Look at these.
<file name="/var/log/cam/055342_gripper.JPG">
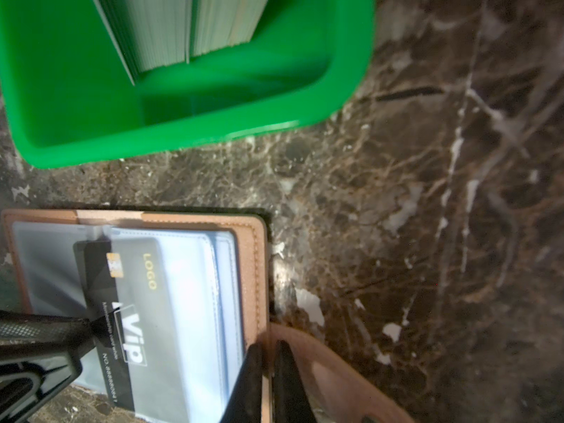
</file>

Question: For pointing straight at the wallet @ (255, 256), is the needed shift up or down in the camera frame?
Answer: up

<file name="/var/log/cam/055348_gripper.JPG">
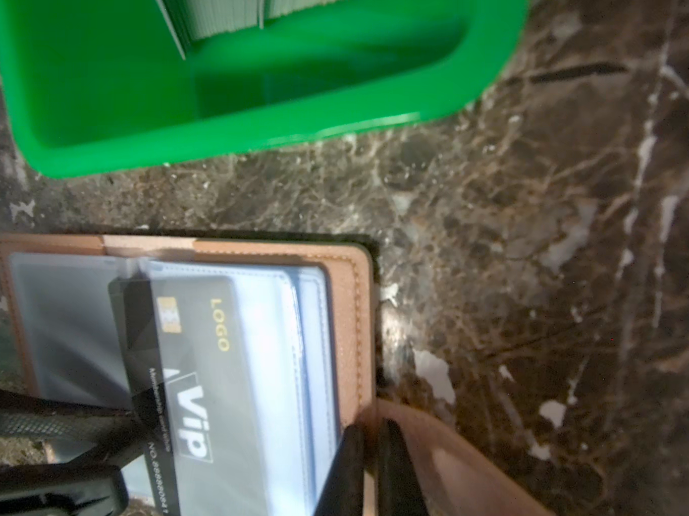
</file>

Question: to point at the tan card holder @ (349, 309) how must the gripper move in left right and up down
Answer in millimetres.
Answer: left: 4, then up: 33

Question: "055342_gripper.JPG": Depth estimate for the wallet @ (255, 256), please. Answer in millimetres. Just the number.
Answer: 89

